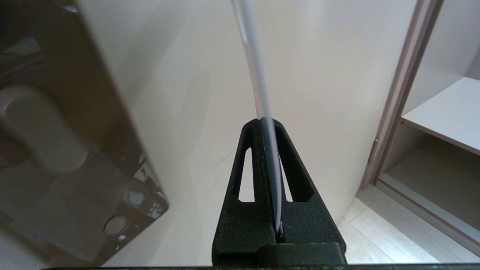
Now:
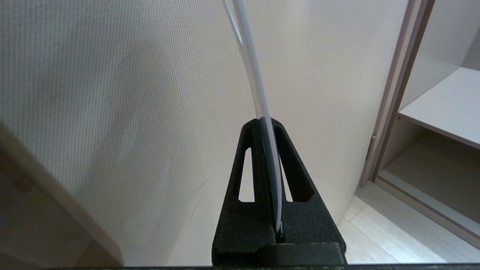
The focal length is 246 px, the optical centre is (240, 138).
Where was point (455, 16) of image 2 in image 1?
[459, 27]
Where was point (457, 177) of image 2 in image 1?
[457, 184]
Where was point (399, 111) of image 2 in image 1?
[402, 116]
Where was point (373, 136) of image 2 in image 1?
[376, 140]
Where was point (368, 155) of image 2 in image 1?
[370, 158]
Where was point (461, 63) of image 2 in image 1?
[464, 73]
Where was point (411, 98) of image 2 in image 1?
[415, 104]
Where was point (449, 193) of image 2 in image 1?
[448, 199]
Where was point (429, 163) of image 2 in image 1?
[430, 169]
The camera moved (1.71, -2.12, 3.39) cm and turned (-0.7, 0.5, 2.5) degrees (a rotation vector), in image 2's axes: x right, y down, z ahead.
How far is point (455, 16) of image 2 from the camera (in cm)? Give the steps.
In image 1: (459, 27)
Lens distortion: small
With the camera's turn undone = (459, 27) rotated by (0.7, -0.5, -2.5) degrees = (451, 15)
Disparity in x = 451 - 455 = -4 px, too small to triangulate
Depth by eye ~ 75.1 cm
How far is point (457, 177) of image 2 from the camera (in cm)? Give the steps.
In image 1: (457, 184)
Lens distortion: small
With the camera's turn undone = (457, 184) rotated by (0.7, -0.5, -2.5) degrees = (455, 171)
Disparity in y = 171 - 177 = -6 px, too small to triangulate
Depth by eye ~ 106.5 cm
